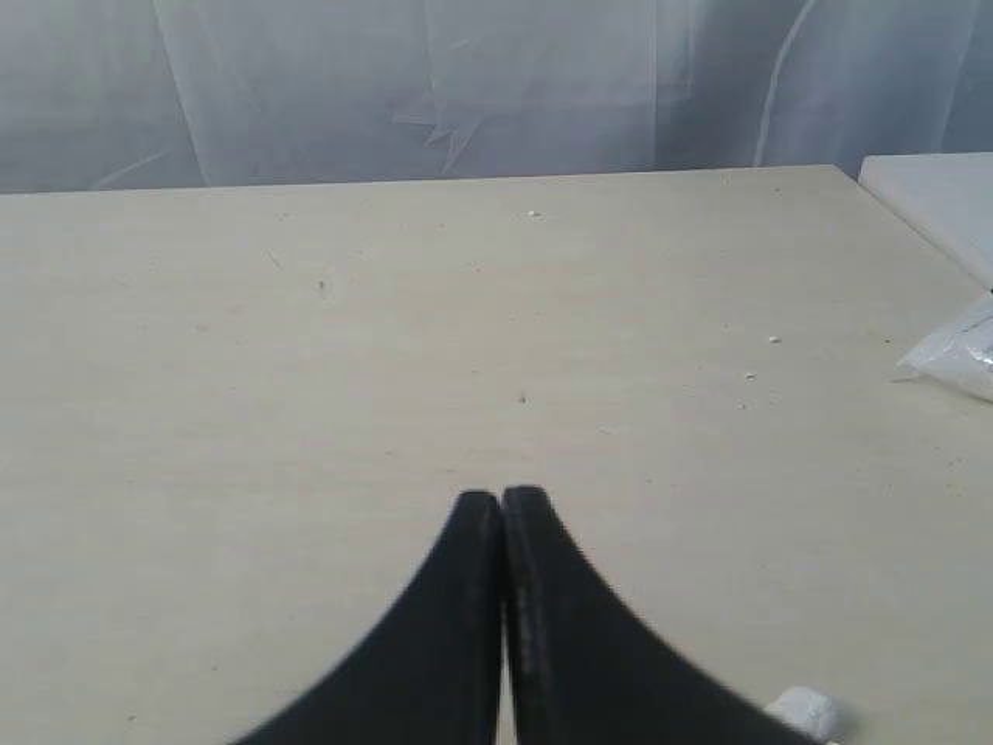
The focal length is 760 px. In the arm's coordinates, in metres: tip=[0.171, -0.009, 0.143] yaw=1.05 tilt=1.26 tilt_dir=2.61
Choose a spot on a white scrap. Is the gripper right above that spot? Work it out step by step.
White scrap: pixel (806, 713)
Going straight down, the gripper lands: below the picture
Gap right in the picture ≈ 0.110 m
Gap up in the picture ≈ 0.053 m
Picture right, in the arm's axes = (cos(yaw), sin(yaw)) = (cos(1.05), sin(1.05)) = (0.498, 0.867)
Picture up, in the arm's axes = (-sin(yaw), cos(yaw)) = (-0.867, 0.498)
Move = gap right * picture right + gap up * picture up = 0.110 * (0.498, 0.867) + 0.053 * (-0.867, 0.498) = (0.009, 0.122) m
New position = tip + move = (0.171, -0.009) + (0.009, 0.122) = (0.180, 0.113) m
Length of the move = sqrt(0.009^2 + 0.122^2) = 0.122 m
Lined up (within 0.02 m)? 0.122 >= 0.02, so no
